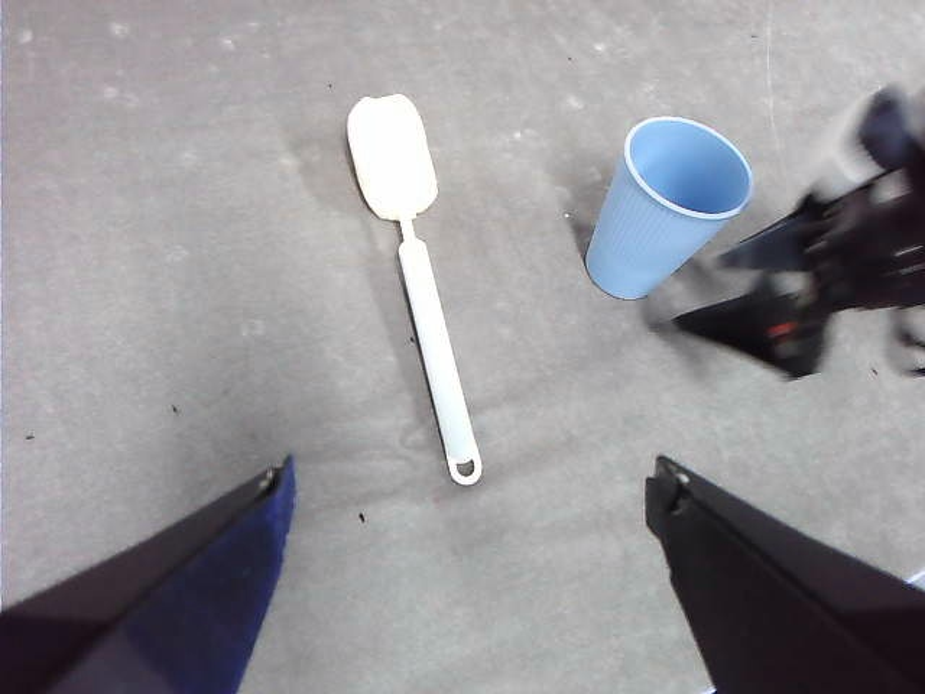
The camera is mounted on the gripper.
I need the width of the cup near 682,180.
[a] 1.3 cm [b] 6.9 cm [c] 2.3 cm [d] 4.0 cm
b
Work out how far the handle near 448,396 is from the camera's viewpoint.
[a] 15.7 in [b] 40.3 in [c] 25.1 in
a
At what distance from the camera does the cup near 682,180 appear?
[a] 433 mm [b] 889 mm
a
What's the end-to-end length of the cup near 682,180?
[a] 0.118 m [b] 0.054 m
a
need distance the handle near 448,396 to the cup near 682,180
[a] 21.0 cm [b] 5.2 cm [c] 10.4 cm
a
